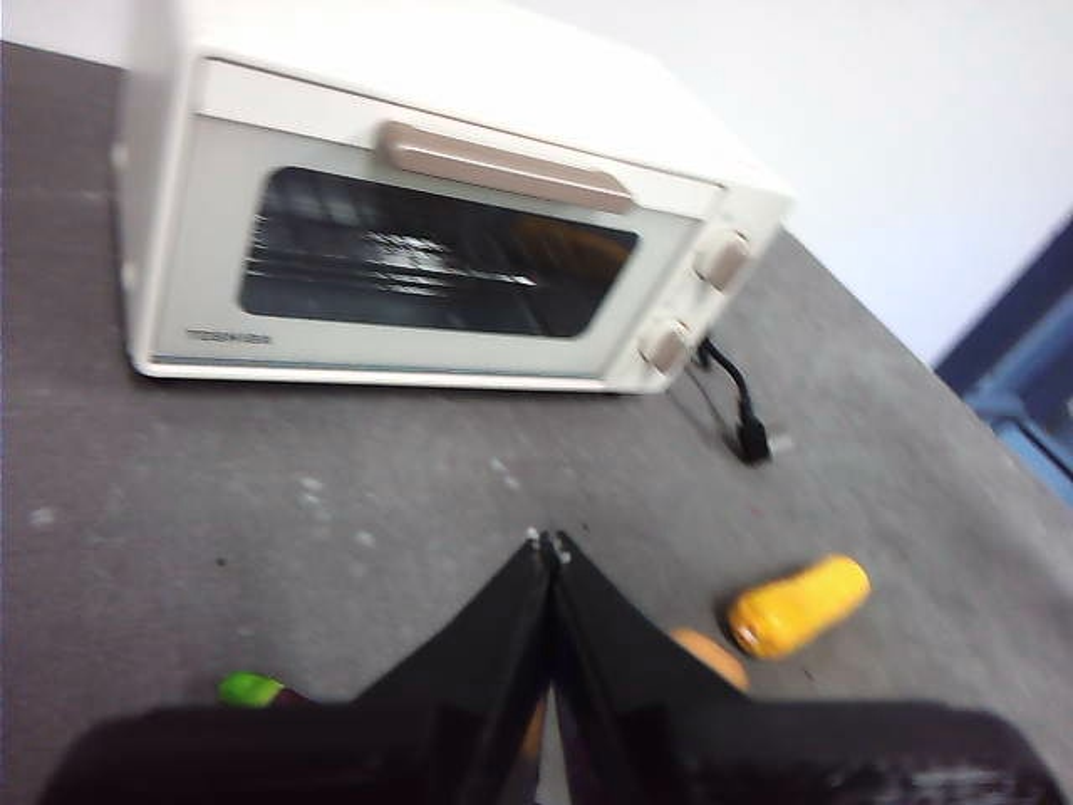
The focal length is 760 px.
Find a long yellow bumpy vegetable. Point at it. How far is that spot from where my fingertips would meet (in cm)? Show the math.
Where the fingertips would meet: pixel (555, 586), depth ≈ 12.3 cm
Long yellow bumpy vegetable: pixel (777, 616), depth ≈ 45.2 cm
Forward = object depth - fingertip depth = 45.2 - 12.3 = 32.9 cm
Right of the fingertips ≈ 13.4 cm
Down from the fingertips ≈ 9.6 cm
Straight-line distance = √(forward² + right² + down²) = √(32.9² + 13.4² + 9.6²) = 36.8 cm
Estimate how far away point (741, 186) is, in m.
0.463
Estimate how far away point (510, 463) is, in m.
0.501
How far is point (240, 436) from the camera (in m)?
0.423
